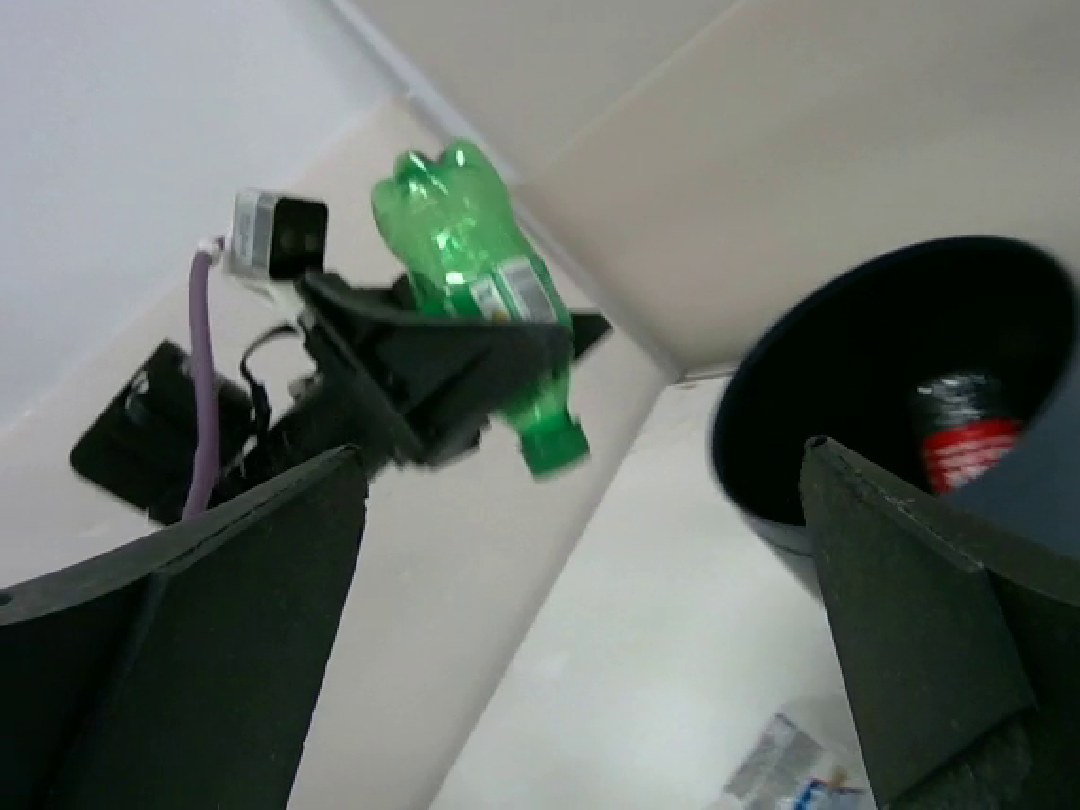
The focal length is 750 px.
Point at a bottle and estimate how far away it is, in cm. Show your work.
Location: (965, 421)
Edge pixels: (922, 444), (1004, 403)
Size in the image = √((1004 - 922)² + (444 - 403)²) = 92 px
Real size ≈ 6.0 cm
Distance = focal length × real size / size in the image = 750 × 6.0 / 92 = 48.9 cm
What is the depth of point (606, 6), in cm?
76.7
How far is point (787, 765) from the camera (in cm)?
49.7
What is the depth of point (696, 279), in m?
0.993
